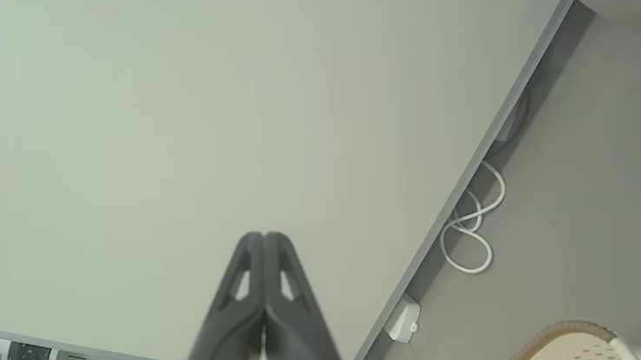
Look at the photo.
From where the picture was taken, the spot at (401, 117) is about 713 millimetres away.
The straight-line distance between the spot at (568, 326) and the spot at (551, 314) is 235 millimetres.
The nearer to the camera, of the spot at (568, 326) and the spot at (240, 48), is the spot at (568, 326).
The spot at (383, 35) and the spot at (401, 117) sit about 130 millimetres from each other.
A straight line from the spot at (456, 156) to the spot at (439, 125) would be 69 millimetres long.
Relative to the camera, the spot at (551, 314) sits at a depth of 620 millimetres.
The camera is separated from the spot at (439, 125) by 731 millimetres.
